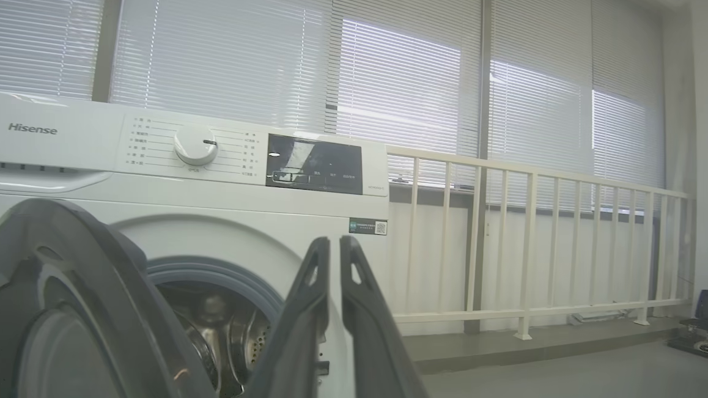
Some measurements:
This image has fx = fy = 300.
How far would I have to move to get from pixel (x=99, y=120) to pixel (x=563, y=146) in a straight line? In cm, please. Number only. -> 243.8
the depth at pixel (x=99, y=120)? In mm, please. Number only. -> 383
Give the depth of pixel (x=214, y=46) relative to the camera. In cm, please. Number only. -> 140.2
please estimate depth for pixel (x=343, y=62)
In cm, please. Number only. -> 160.1
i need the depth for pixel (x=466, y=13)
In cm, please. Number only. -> 184.7
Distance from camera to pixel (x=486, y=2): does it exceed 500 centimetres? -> No
